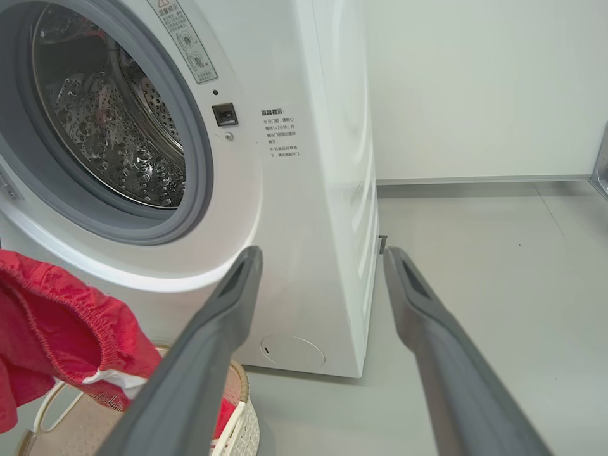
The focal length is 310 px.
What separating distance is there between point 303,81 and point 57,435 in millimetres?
552

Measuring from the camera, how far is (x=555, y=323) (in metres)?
0.532

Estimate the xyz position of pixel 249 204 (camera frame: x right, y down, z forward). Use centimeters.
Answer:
(-6.3, -2.6, 35.1)

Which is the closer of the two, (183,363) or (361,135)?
(183,363)

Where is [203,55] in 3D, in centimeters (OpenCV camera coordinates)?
(-8.9, -15.1, 28.1)

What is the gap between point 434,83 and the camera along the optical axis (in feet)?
2.477

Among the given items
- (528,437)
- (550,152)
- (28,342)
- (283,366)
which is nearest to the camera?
(528,437)

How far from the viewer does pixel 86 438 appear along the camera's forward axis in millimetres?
434

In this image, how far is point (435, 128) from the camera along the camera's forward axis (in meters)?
0.810

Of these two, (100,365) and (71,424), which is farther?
(71,424)

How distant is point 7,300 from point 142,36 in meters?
0.247

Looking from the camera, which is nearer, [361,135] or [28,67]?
[28,67]

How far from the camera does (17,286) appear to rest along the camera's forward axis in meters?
0.215

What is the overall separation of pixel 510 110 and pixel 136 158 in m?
0.816

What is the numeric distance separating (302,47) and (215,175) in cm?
16.1

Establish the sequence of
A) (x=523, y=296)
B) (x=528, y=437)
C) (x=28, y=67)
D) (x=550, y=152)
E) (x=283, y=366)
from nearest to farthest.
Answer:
1. (x=528, y=437)
2. (x=28, y=67)
3. (x=283, y=366)
4. (x=523, y=296)
5. (x=550, y=152)

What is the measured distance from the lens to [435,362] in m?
0.068

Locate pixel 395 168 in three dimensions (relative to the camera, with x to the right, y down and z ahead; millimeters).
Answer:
(256, -170, 896)

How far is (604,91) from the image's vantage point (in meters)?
0.677

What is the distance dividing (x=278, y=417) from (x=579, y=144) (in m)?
0.921

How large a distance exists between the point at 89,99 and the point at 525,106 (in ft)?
2.896

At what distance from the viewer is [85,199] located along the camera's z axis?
463mm

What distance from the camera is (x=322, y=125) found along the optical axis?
287 mm
